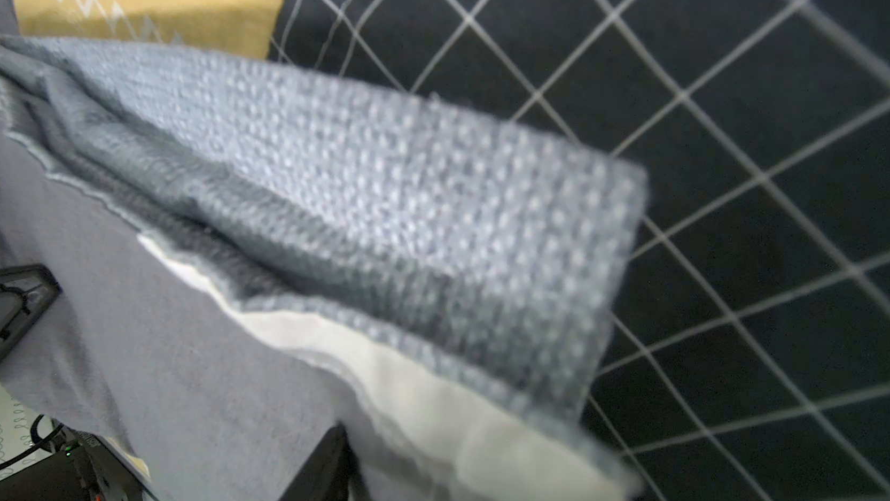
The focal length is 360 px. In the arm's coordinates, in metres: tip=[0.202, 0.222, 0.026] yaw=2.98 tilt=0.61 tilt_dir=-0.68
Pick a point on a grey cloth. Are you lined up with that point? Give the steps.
Grey cloth: at (349, 158)
Spot straight below the gripper: (430, 446)
Error right in the image ≈ 0.002 m
Error up in the image ≈ 0.068 m
Image right, in the arm's axes = (cos(yaw), sin(yaw)) = (cos(2.98), sin(2.98)) = (-0.987, 0.161)
Image up, in the arm's axes = (-sin(yaw), cos(yaw)) = (-0.161, -0.987)
Move = error right × image right + error up × image up = 0.002 × (-0.987, 0.161) + 0.068 × (-0.161, -0.987) = (-0.013, -0.067) m
Target = tip + move = (0.202, 0.222) + (-0.013, -0.067) = (0.189, 0.155) m
Distance to move = √((-0.013)² + (-0.067)²) = 0.068 m
Lined up (within 0.02 m)? 0.068 ≥ 0.02, so no
